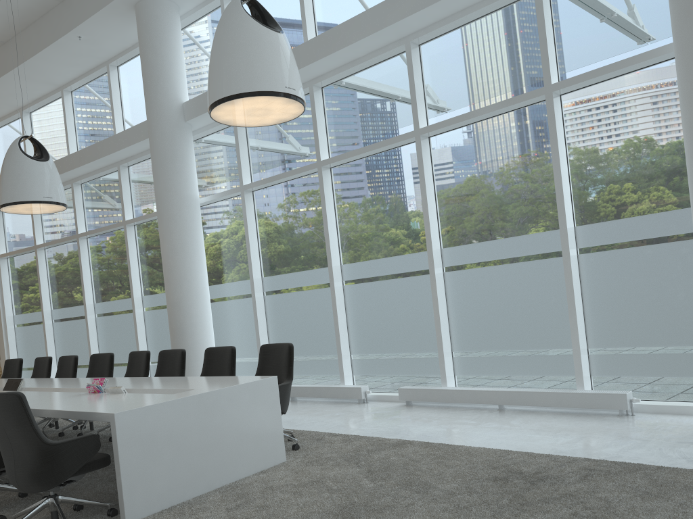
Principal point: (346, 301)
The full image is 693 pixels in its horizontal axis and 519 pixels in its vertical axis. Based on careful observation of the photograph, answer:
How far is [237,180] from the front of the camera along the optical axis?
9.31m

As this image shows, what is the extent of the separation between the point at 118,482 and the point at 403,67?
5617 millimetres

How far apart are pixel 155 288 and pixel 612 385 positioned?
7.87 metres

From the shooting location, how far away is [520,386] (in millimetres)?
6495

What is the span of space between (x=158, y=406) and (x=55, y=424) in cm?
467

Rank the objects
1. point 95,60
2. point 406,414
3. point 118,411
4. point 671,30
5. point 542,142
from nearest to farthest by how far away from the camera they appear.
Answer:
point 118,411 < point 671,30 < point 542,142 < point 406,414 < point 95,60

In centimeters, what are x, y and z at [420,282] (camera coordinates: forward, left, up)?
(727, -90, 22)

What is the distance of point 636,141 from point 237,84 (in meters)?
3.63

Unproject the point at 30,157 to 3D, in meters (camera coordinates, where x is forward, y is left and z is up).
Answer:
(8.30, 4.37, 1.99)

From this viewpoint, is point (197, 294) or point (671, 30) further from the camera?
point (197, 294)

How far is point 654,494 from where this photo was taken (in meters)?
3.45

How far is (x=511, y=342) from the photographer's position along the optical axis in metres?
6.52

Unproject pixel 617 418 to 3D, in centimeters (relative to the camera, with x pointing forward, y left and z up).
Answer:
(537, -242, -105)

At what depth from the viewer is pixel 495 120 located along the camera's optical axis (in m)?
6.47

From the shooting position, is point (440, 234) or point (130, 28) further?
point (130, 28)

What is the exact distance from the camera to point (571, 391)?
5.78 metres

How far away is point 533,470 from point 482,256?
308 centimetres

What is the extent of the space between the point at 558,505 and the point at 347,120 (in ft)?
19.0

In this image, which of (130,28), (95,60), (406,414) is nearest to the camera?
(406,414)

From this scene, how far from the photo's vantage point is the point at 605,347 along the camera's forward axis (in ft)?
19.2

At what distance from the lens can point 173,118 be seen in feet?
29.6

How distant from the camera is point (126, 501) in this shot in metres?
3.90

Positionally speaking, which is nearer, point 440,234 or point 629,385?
point 629,385
